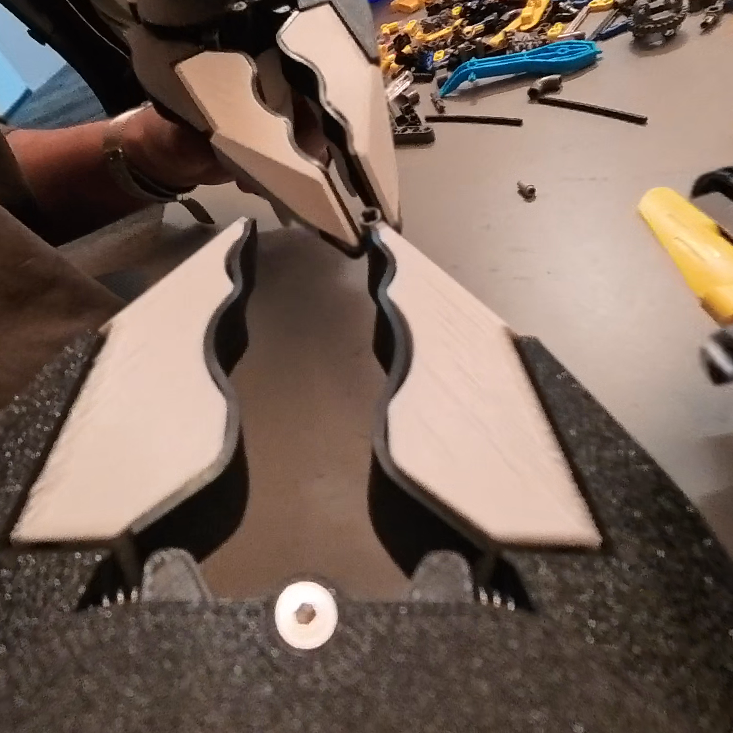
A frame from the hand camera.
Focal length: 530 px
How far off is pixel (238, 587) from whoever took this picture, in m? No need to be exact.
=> 0.20
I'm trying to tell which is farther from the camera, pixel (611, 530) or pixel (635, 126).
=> pixel (635, 126)
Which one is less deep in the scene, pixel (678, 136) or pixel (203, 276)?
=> pixel (203, 276)
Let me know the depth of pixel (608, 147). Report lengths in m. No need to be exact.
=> 0.27
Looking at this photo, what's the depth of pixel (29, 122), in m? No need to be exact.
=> 3.12
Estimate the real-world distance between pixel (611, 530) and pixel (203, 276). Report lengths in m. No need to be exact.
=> 0.08
